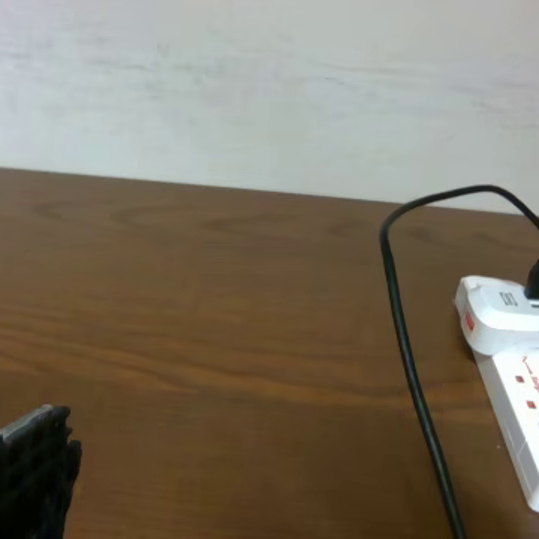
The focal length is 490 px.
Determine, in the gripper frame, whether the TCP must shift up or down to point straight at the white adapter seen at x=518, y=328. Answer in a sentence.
In the end effector's frame, pointing straight at the white adapter seen at x=518, y=328 requires the gripper to move down.
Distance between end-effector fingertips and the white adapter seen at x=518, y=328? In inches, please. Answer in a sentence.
Measured from the fingertips, the white adapter is 10.8 inches away.
